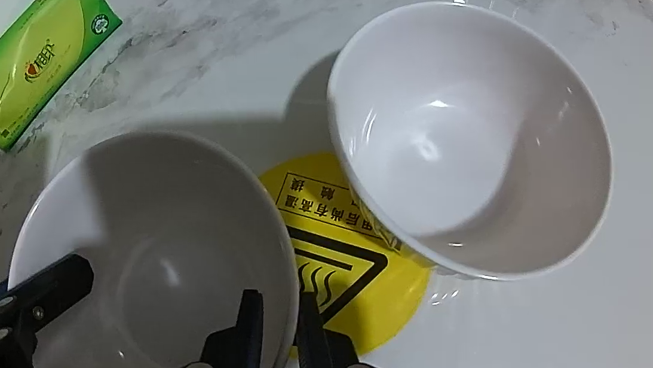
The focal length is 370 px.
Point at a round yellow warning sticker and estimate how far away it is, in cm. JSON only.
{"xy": [367, 289], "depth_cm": 15.6}
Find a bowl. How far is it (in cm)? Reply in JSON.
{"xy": [470, 141], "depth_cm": 17.1}
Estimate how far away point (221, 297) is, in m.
0.153
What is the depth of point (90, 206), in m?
0.141
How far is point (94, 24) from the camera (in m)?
0.220
